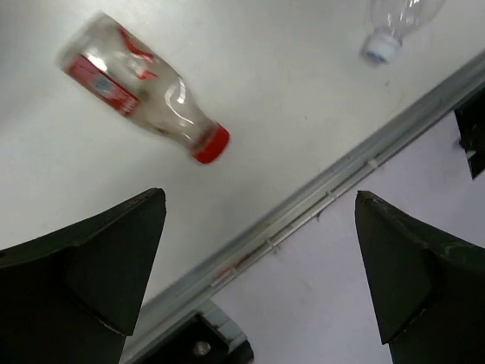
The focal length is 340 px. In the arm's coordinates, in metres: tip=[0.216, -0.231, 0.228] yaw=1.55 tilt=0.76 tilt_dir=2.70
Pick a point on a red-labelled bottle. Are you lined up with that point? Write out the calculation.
Red-labelled bottle: at (144, 100)
Where the gripper would land if lowered vertically: (197, 140)
Error right in the image ≈ -0.044 m
Error up in the image ≈ 0.037 m
Image right, in the arm's axes = (cos(yaw), sin(yaw)) = (cos(1.55), sin(1.55)) = (0.021, 1.000)
Image up, in the arm's axes = (-sin(yaw), cos(yaw)) = (-1.000, 0.021)
Move = error right × image right + error up × image up = -0.044 × (0.021, 1.000) + 0.037 × (-1.000, 0.021) = (-0.038, -0.043) m
Goal = tip + move = (0.216, -0.231) + (-0.038, -0.043) = (0.178, -0.274) m
Distance to move = √((-0.038)² + (-0.043)²) = 0.057 m
Lined up (within 0.02 m)? 0.057 ≥ 0.02, so no
